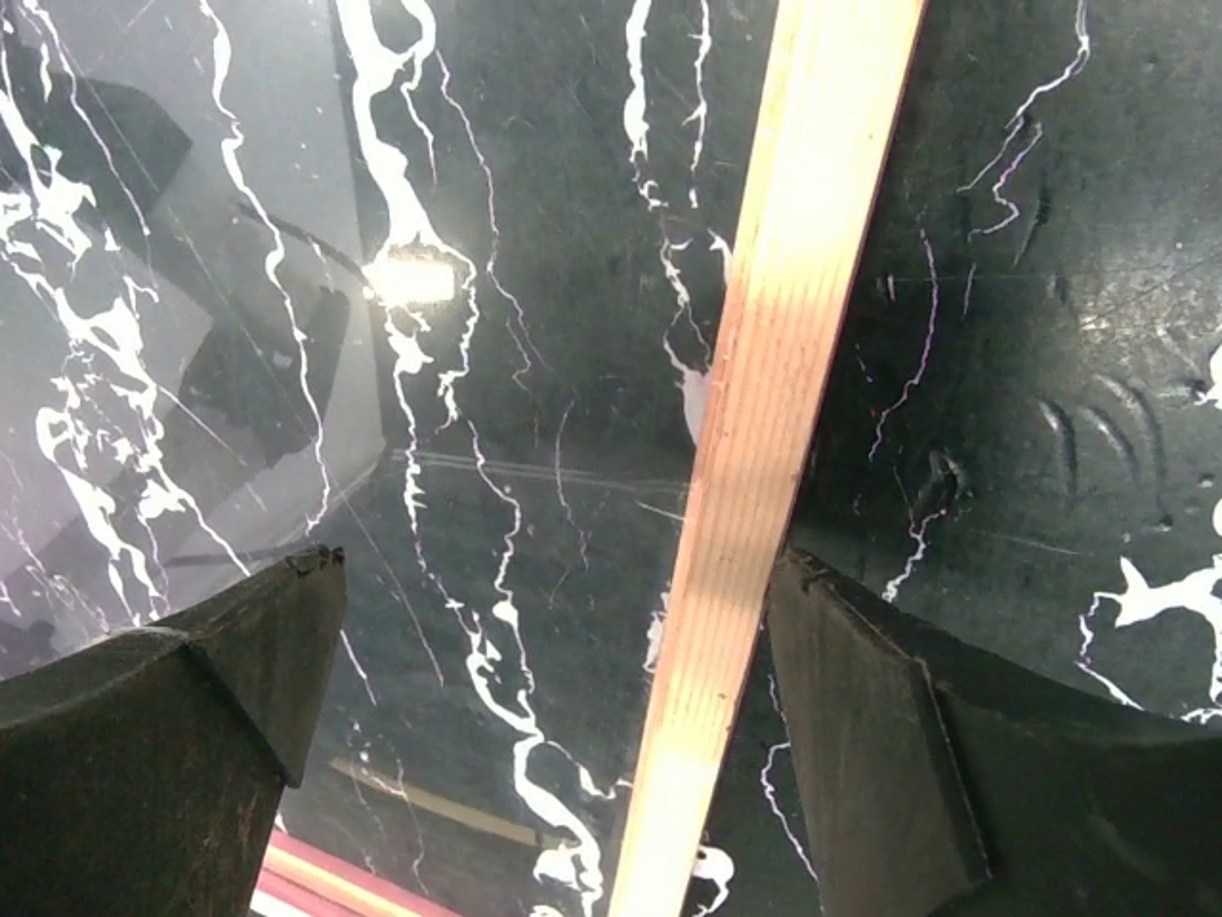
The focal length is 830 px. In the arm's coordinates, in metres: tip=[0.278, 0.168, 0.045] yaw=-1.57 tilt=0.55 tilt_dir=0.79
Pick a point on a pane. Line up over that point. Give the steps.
Pane: at (201, 230)
Spot straight below the gripper: (616, 482)
Gap right in the image ~ -0.099 m
Gap up in the image ~ 0.045 m
Image right, in the arm's axes = (cos(yaw), sin(yaw)) = (cos(-1.57), sin(-1.57)) = (0.001, -1.000)
Image up, in the arm's axes = (-sin(yaw), cos(yaw)) = (1.000, 0.001)
Move = gap right * image right + gap up * image up = -0.099 * (0.001, -1.000) + 0.045 * (1.000, 0.001) = (0.045, 0.099) m
Target = tip + move = (0.278, 0.168) + (0.045, 0.099) = (0.323, 0.267) m
Length of the move = sqrt(0.045**2 + 0.099**2) = 0.109 m
Already lined up (within 0.02 m)? 0.109 >= 0.02, so no
